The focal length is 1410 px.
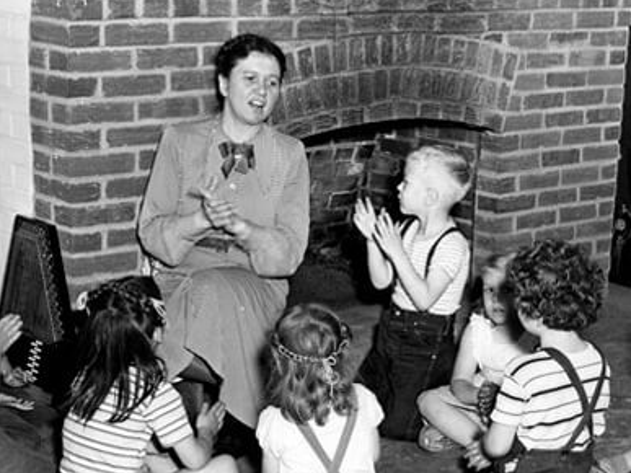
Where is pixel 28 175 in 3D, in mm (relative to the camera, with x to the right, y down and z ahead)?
(-1031, -220, 5067)

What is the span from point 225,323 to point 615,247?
309cm

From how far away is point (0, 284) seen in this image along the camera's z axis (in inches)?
207

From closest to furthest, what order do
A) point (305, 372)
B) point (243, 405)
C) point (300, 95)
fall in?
1. point (305, 372)
2. point (243, 405)
3. point (300, 95)

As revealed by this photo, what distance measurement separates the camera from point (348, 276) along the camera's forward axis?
6835 mm

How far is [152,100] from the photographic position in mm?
4995

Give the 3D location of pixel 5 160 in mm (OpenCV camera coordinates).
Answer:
(-1130, -277, 5146)

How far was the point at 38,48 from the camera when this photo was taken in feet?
16.1

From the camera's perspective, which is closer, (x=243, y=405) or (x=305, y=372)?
(x=305, y=372)

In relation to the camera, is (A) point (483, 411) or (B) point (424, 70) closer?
(A) point (483, 411)

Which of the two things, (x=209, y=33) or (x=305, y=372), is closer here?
(x=305, y=372)

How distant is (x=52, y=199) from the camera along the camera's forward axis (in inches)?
196

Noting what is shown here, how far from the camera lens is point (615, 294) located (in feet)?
22.3

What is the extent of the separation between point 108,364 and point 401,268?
119 centimetres

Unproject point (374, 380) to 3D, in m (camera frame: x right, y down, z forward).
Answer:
(0.21, 0.51, 4.95)

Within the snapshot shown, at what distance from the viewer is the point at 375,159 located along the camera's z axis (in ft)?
22.7

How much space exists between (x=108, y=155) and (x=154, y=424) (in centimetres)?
135

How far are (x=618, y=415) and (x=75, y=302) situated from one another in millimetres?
2006

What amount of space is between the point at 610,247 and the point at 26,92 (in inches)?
123

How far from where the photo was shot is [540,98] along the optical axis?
625cm

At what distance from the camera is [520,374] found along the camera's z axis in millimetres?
3820

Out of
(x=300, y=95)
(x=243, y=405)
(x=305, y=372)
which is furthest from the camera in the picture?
(x=300, y=95)

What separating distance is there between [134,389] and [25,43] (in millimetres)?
1621
